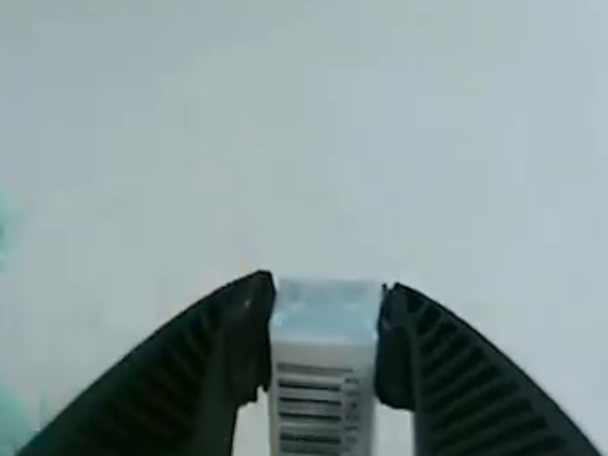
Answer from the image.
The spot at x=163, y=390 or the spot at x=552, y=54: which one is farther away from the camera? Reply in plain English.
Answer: Between the spot at x=163, y=390 and the spot at x=552, y=54, the object deeper in the scene is the spot at x=552, y=54.
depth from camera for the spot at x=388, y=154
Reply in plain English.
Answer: By my estimate, the spot at x=388, y=154 is 33.3 centimetres from the camera.
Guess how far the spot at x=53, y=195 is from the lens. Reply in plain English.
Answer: The estimated depth of the spot at x=53, y=195 from the camera is 32.2 centimetres.
